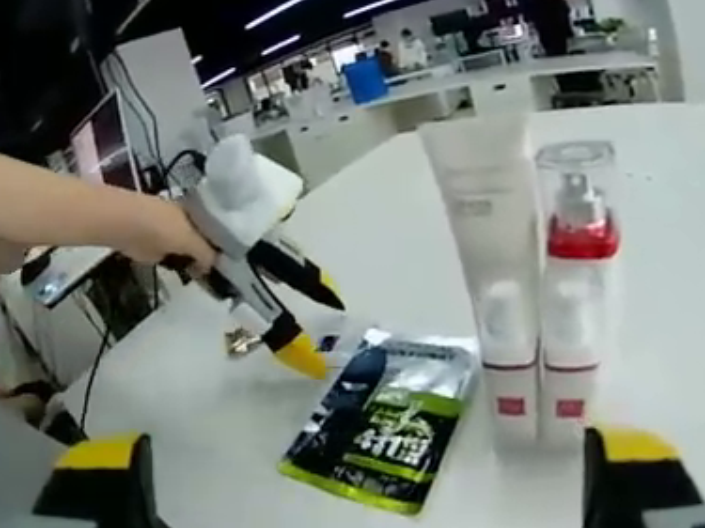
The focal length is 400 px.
Q1. Pixel (x=126, y=344) and pixel (x=194, y=446): which is further from the camera?
A1. Pixel (x=126, y=344).

Q2. Please tell me the depth of pixel (x=442, y=4) as seen from the camera.
A2. Approx. 4.3m.

Q3. Say the depth of pixel (x=664, y=49).
A3. Approx. 1.7m.

Q4. Tell me the distance from the viewpoint to pixel (x=365, y=106).
A4. Approx. 2.7m.

Q5. I'd like to know which is nearer the camera: pixel (x=267, y=0) or pixel (x=62, y=314).
A5. Pixel (x=62, y=314).

